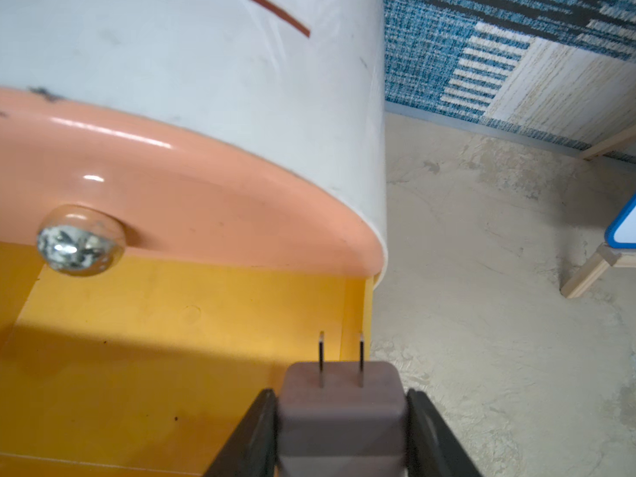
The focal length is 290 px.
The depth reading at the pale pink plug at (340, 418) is 8 centimetres.
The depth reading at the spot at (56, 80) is 8 centimetres.
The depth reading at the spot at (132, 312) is 22 centimetres.
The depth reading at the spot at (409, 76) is 40 centimetres.
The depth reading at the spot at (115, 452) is 19 centimetres.
